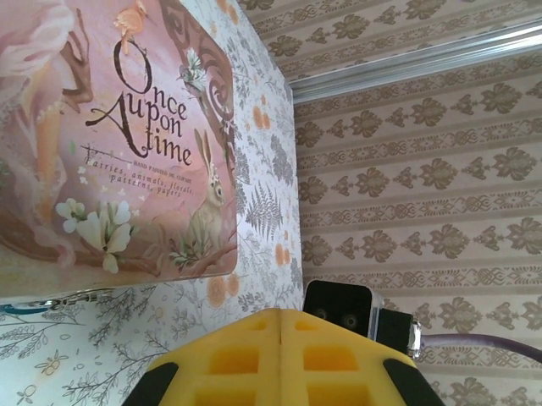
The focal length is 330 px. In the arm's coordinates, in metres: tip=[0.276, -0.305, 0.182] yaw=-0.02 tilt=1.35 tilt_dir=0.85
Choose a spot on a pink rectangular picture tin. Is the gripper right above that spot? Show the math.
Pink rectangular picture tin: pixel (117, 127)
Spot straight below the gripper: (70, 328)
Offset right in the picture ~ 0.000 m
Offset up in the picture ~ 0.088 m
Picture right, in the arm's axes = (cos(yaw), sin(yaw)) = (cos(-0.02), sin(-0.02)) = (1.000, -0.020)
Picture up, in the arm's axes = (-sin(yaw), cos(yaw)) = (0.020, 1.000)
Move = offset right * picture right + offset up * picture up = 0.000 * (1.000, -0.020) + 0.088 * (0.020, 1.000) = (0.002, 0.088) m
New position = tip + move = (0.276, -0.305) + (0.002, 0.088) = (0.278, -0.217) m
Length of the move = sqrt(0.002**2 + 0.088**2) = 0.088 m
Lined up (within 0.02 m)? 0.088 >= 0.02, so no
